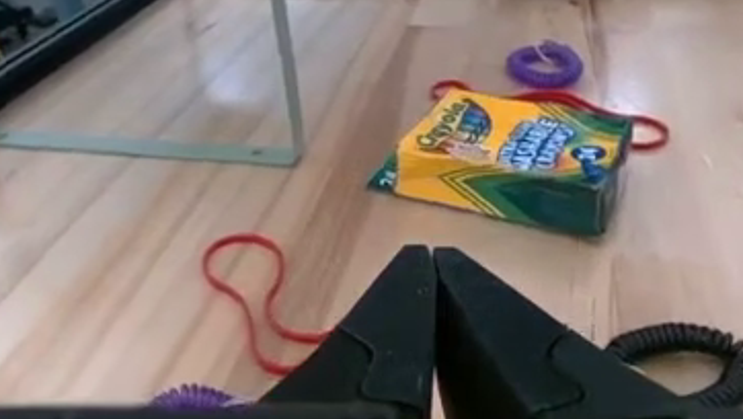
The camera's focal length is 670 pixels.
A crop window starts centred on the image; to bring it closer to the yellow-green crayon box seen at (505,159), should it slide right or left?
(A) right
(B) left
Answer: A
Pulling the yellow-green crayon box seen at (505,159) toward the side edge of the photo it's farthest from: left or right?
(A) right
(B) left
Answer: B
